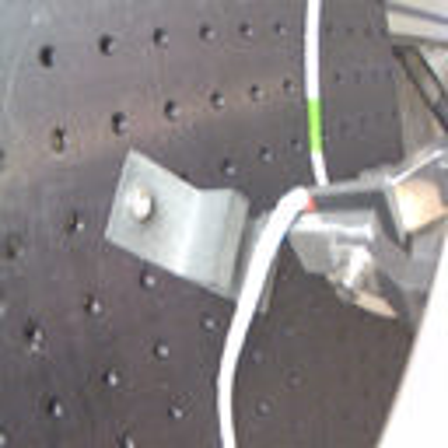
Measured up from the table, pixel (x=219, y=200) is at 0.8 in.
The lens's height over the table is 5.4 in.
